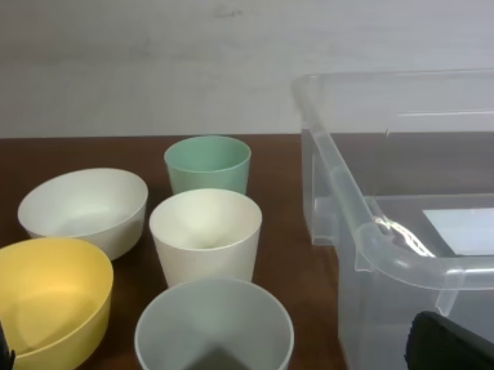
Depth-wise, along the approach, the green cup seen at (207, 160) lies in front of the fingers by 31.0 cm.
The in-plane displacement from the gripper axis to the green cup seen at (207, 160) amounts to 0.7 cm to the left and 8.3 cm down.
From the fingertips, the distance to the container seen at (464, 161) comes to 42.0 cm.
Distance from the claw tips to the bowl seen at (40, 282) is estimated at 28.8 cm.
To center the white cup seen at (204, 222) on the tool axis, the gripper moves 0.7 cm to the left and 9.7 cm down.
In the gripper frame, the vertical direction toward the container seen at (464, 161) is down.
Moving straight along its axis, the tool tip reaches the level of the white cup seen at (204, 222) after 21.5 cm.
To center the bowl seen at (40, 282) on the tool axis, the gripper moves 14.2 cm to the left and 14.8 cm down.
